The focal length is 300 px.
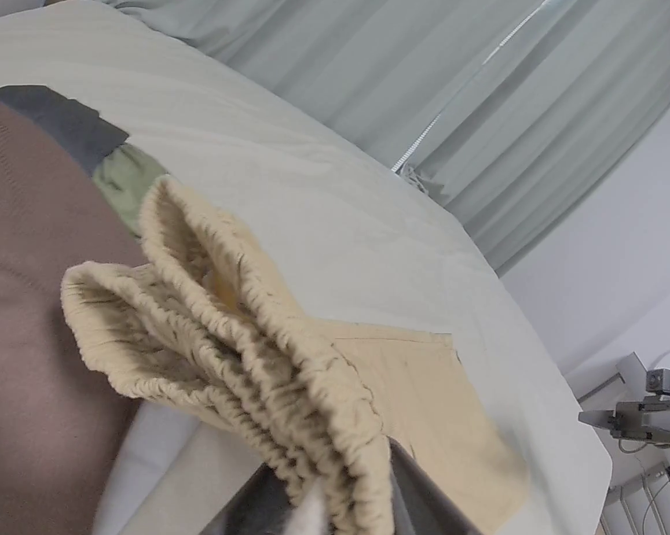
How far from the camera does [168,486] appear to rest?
0.416 feet

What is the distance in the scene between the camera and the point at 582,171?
61.34 inches

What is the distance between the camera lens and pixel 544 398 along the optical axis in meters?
0.598

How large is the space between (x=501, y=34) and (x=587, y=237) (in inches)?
58.95

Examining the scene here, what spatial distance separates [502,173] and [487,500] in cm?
170.2

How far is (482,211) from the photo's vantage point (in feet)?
5.660

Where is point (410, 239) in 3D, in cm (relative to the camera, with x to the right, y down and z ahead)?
(18.1, -6.8, 71.2)

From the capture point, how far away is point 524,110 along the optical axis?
4.015 ft

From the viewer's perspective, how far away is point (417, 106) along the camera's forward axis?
1.183m

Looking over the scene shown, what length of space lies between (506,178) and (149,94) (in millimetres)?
1745

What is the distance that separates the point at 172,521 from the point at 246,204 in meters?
0.329

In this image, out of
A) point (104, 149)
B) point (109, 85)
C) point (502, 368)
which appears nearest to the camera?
point (104, 149)

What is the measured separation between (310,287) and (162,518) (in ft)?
0.835

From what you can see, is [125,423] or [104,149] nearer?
[125,423]

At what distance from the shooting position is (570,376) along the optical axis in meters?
1.854

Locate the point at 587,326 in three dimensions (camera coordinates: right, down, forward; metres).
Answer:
(1.729, 0.383, 1.652)

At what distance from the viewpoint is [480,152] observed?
1390 mm

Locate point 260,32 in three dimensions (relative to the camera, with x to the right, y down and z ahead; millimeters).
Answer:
(-254, -813, 867)

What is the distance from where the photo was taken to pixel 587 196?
67.92 inches

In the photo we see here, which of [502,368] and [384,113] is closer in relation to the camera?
[502,368]

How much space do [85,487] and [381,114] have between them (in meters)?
1.369

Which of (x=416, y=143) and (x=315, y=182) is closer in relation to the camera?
(x=315, y=182)

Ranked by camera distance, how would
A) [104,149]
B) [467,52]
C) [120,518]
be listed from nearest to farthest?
[120,518] → [104,149] → [467,52]
